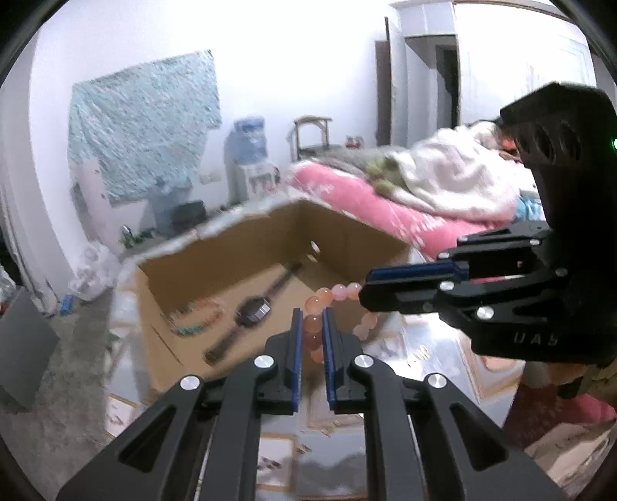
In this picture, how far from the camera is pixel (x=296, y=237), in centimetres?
It's about 42.7 centimetres away.
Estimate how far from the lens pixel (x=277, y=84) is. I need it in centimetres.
Close to 168.0 centimetres.
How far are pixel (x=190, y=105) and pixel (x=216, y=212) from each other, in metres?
Roughly 0.976 metres in a straight line.
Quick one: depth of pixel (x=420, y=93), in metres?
Approximately 2.267 metres.
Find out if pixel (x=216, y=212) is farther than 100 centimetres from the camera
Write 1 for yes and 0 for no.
1
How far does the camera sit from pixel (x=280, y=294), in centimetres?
Its depth is about 36.8 centimetres.
